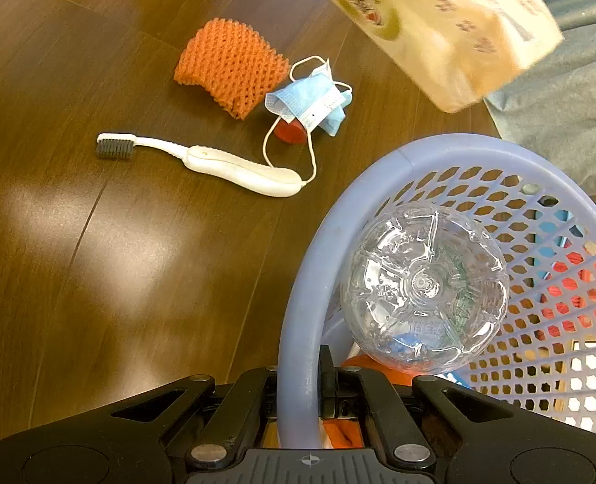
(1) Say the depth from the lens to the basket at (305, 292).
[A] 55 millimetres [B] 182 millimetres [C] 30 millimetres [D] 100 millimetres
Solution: D
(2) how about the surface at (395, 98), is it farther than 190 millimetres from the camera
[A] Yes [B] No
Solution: A
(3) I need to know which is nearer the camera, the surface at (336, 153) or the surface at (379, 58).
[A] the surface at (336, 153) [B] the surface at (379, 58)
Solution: A
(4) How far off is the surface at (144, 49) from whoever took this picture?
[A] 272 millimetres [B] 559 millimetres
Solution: A
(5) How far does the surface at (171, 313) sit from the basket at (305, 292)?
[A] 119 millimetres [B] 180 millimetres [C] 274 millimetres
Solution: B
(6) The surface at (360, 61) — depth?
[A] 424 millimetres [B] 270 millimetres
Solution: A
